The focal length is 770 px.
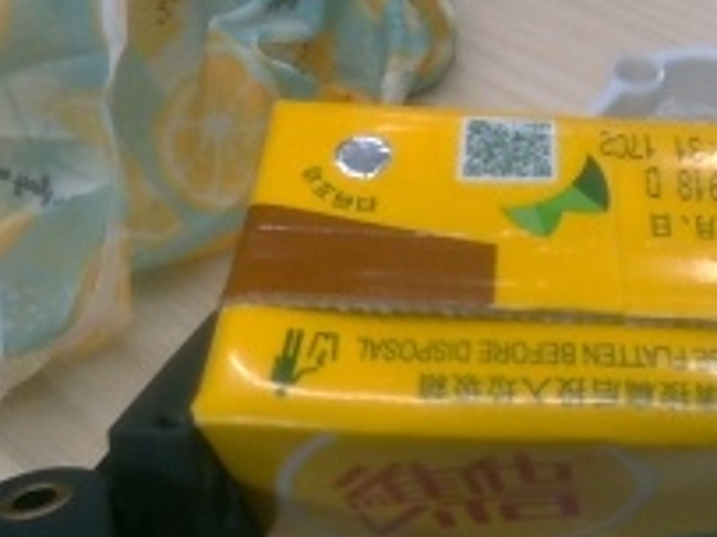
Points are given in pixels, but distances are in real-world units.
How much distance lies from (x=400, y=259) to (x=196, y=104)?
0.548ft

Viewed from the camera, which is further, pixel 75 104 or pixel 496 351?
pixel 75 104

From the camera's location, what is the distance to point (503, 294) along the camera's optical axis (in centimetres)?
7.0

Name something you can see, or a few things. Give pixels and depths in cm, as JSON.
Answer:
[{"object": "yellow drink carton", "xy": [563, 376], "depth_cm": 6.5}]

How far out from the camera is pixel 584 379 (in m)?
0.065

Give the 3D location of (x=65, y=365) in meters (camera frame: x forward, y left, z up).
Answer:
(0.232, 0.083, -0.028)

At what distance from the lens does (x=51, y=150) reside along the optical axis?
0.704ft

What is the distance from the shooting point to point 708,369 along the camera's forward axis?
0.209 ft

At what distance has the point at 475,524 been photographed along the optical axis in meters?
0.076

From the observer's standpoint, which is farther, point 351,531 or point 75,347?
point 75,347

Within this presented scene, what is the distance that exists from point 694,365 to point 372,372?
0.028m

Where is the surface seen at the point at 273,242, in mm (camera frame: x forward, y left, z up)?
(77, 8, 3)

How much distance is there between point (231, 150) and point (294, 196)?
14.8 cm

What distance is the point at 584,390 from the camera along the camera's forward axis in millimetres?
64

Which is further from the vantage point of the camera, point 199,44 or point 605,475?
point 199,44

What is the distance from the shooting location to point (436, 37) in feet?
0.845

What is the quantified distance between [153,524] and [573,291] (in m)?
0.044

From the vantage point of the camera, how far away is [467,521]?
7.6 cm
